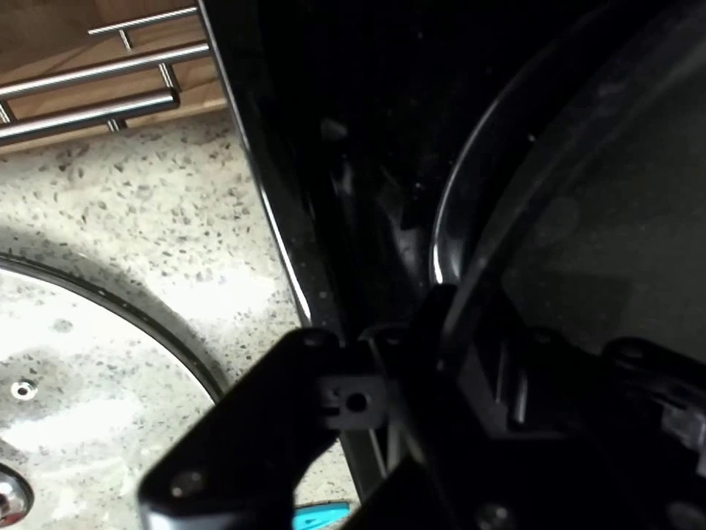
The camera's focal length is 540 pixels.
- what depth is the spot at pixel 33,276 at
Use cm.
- Approx. 24 centimeters
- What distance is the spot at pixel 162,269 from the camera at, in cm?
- Approx. 25 centimeters
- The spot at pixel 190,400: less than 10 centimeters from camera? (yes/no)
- No
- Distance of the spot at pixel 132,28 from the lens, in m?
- Approx. 0.71 meters
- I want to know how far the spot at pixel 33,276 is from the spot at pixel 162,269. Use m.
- Approx. 0.05 meters
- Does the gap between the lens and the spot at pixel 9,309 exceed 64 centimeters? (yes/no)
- No
